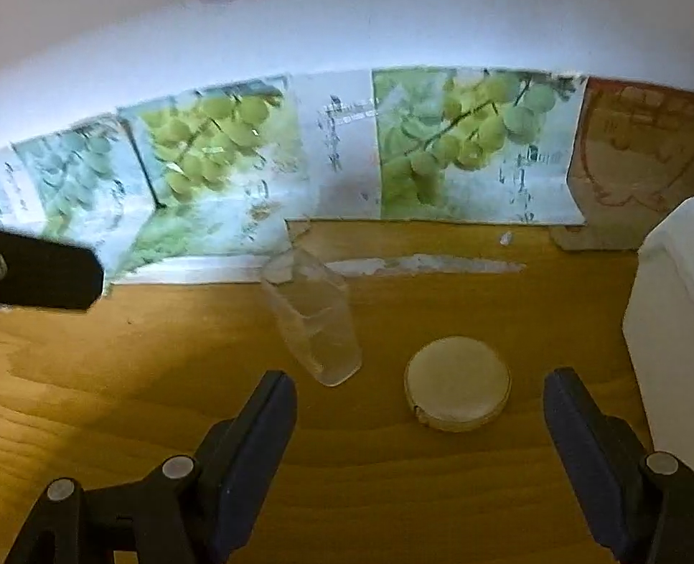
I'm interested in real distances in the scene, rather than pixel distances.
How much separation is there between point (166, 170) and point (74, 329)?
15.7cm

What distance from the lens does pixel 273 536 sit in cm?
18.2

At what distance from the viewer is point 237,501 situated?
0.077 m

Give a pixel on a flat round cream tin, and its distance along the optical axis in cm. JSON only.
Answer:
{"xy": [458, 393], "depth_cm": 20.6}

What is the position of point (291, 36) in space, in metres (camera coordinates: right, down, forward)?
(-0.044, -0.167, 0.273)

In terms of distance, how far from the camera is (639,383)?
196mm

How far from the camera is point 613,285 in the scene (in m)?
0.255

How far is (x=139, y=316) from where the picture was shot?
11.55 inches

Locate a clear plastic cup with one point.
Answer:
(316, 327)

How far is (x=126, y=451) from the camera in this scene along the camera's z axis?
0.220m

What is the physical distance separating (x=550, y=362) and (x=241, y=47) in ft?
0.956

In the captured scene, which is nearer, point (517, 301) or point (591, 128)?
point (517, 301)

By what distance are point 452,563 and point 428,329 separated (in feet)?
0.440

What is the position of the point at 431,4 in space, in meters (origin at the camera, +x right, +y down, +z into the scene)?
(0.049, -0.182, 0.247)

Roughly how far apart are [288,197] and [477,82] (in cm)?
17.7

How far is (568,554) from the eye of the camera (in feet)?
0.501

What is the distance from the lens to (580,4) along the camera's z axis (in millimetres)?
226

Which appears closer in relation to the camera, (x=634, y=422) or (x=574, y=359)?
(x=634, y=422)

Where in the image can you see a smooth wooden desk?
(57, 442)

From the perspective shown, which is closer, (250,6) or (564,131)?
(250,6)
